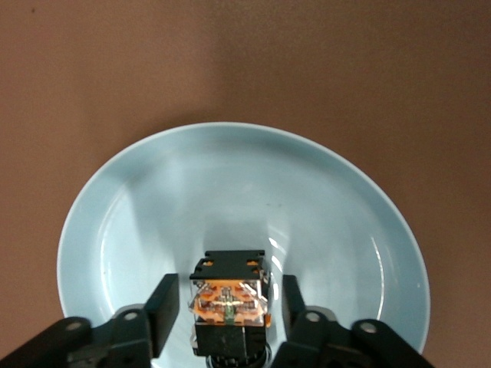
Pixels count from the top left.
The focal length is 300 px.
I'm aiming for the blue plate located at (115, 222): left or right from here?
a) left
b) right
a) left
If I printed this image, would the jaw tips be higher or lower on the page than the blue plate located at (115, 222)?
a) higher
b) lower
b) lower
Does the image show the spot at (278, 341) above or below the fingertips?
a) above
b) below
b) below
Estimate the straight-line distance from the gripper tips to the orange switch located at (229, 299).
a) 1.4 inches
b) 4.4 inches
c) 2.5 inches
a) 1.4 inches
